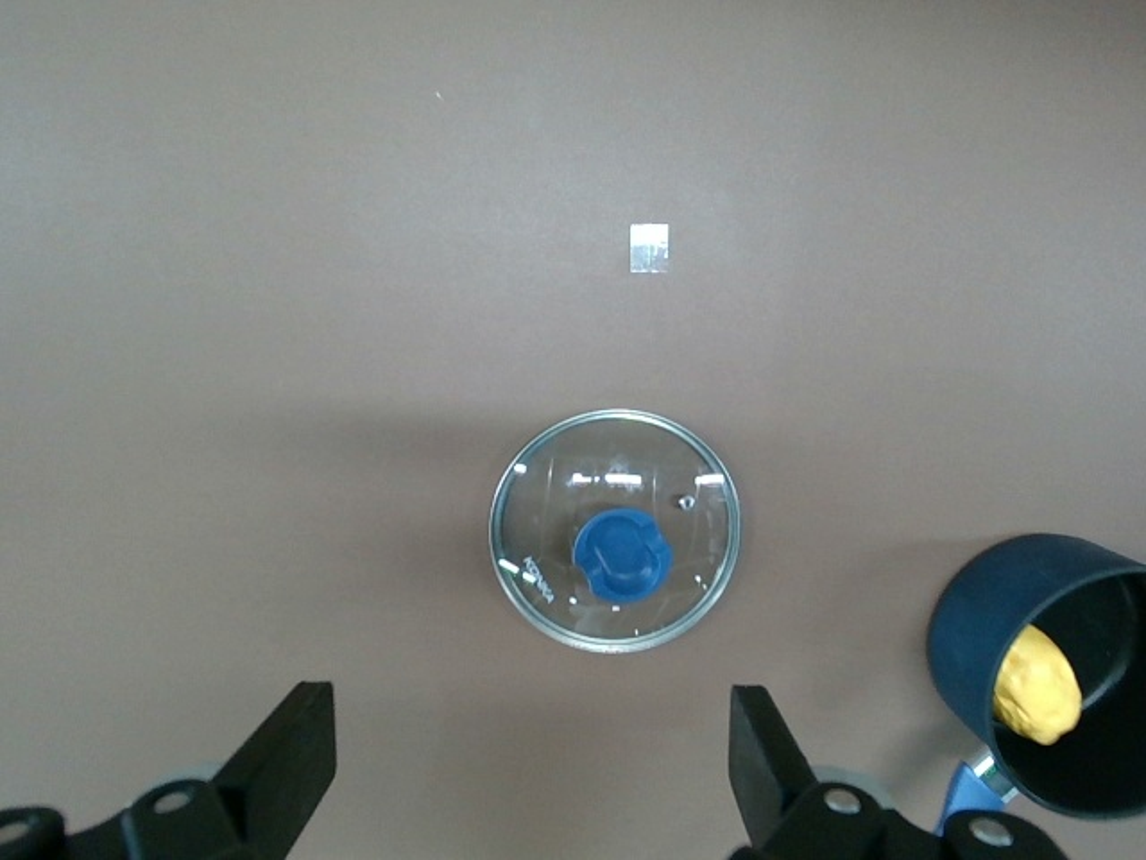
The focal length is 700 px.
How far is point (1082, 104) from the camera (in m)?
0.44
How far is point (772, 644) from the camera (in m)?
0.49
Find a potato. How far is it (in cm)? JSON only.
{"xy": [1035, 683], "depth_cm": 45.5}
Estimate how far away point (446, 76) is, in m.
0.42
